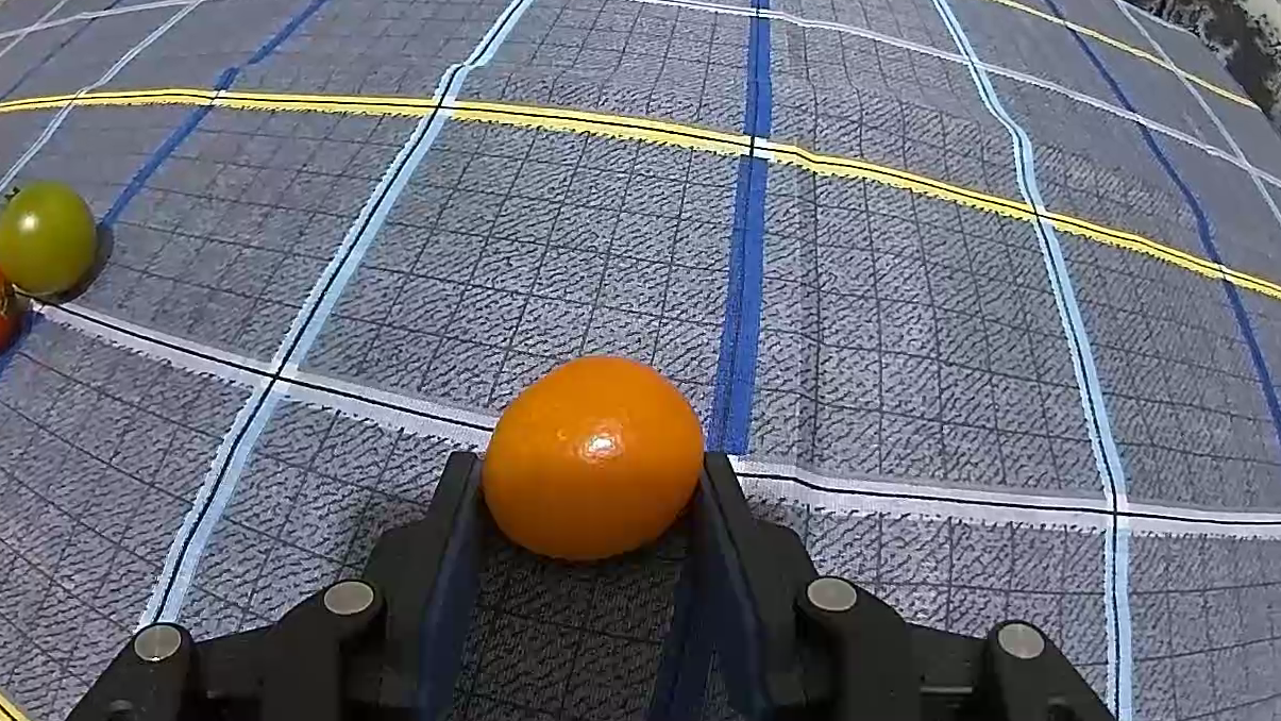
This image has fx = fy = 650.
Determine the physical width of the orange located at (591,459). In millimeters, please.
approx. 34 millimeters
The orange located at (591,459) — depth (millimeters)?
approx. 99 millimeters
